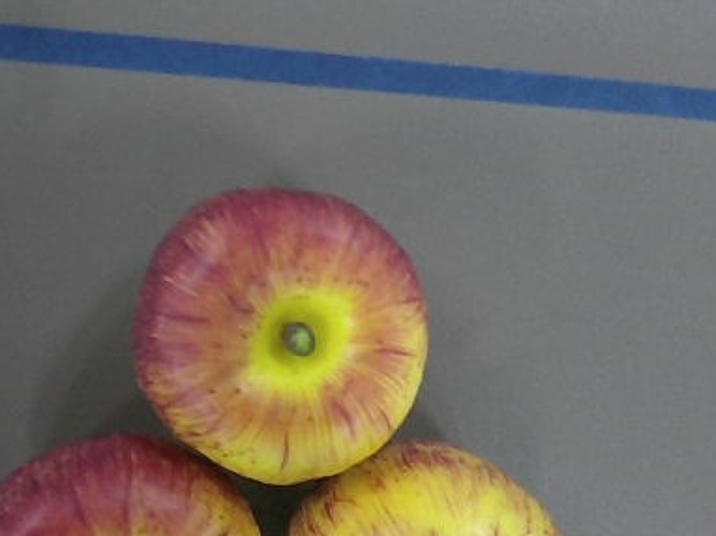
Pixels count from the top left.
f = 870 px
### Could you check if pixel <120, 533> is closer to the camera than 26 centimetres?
Yes

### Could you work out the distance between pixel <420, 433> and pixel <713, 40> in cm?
14.8

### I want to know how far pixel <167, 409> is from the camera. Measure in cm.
18.6

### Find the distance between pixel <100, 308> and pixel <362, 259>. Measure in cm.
8.3

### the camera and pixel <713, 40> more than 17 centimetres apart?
Yes

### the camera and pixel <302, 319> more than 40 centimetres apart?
No

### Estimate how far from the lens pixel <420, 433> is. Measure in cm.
25.1

